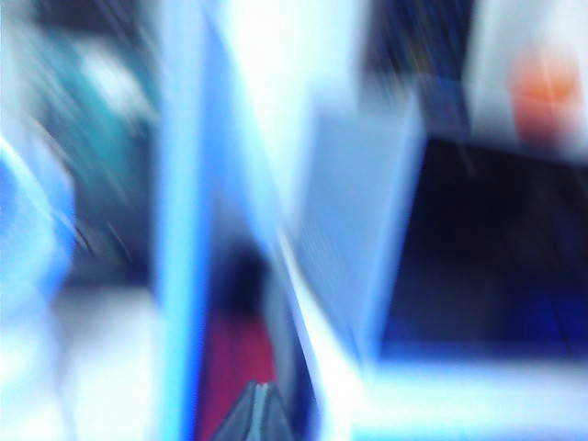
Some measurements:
**Question:** Tell me the distance between the camera and the spot at column 437, row 264.
**Answer:** 0.439 m from the camera.

**Question:** I need the actual distance from the spot at column 529, row 243 to the spot at column 71, row 31, not the on-screen one.
**Answer:** My estimate is 0.603 m.

**Question:** distance between the spot at column 480, row 40 and the spot at column 437, row 264?
**Answer:** Around 0.616 m, point to point.

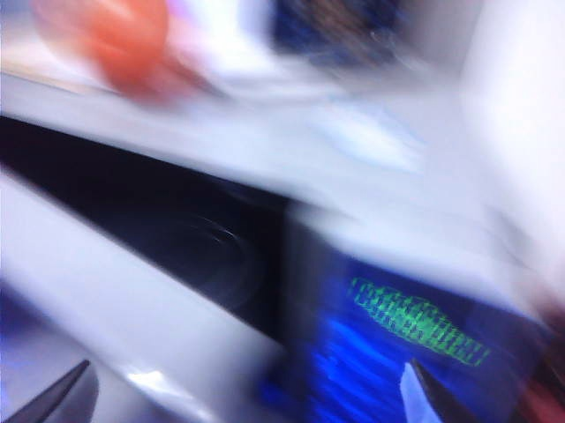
**Question:** Tell me the distance between the camera and the spot at column 229, row 47.
**Answer:** 0.428 m from the camera.

**Question:** I need the actual distance from the spot at column 120, row 86 to the spot at column 229, row 47, not the on-screen one.
**Answer:** My estimate is 0.209 m.

**Question:** distance between the spot at column 486, row 97 and the spot at column 423, row 273?
**Answer:** Around 0.281 m, point to point.

